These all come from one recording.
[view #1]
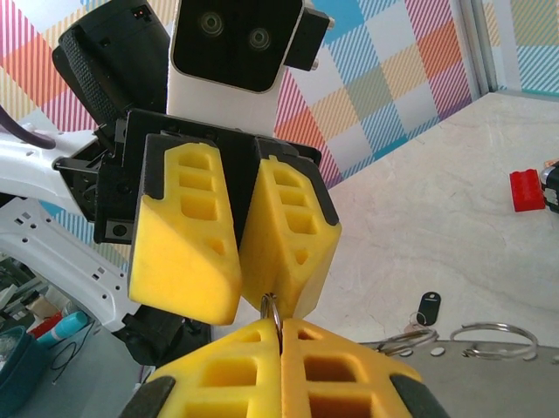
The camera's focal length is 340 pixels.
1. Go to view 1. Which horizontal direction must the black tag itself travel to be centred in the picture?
left
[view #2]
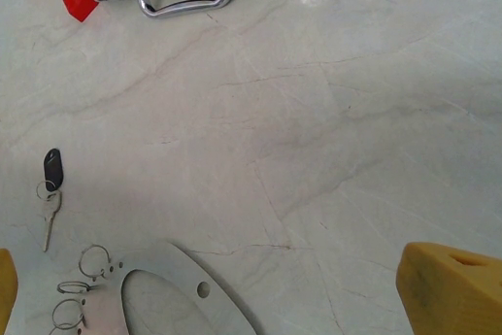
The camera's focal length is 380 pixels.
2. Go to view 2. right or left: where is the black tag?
left
